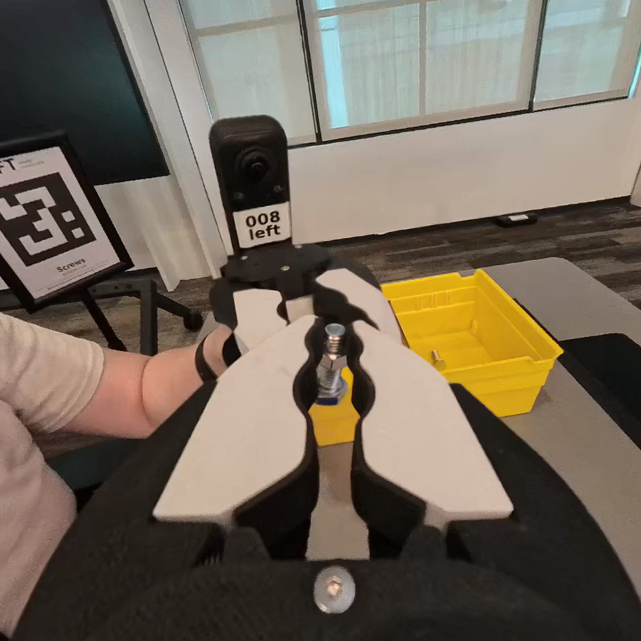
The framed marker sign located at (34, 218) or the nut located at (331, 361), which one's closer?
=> The nut.
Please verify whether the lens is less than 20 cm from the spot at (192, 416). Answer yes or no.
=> Yes.
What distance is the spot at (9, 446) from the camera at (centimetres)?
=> Roughly 32.0 cm.
